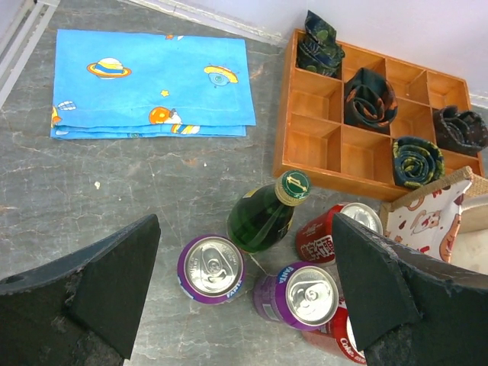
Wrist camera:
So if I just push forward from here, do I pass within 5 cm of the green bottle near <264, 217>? no
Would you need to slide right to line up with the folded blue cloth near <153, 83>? no
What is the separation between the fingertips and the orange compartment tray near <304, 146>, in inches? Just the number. 13.5
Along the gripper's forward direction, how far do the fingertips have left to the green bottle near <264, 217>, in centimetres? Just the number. 7.3
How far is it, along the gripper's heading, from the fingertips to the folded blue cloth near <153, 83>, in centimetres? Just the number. 31.7
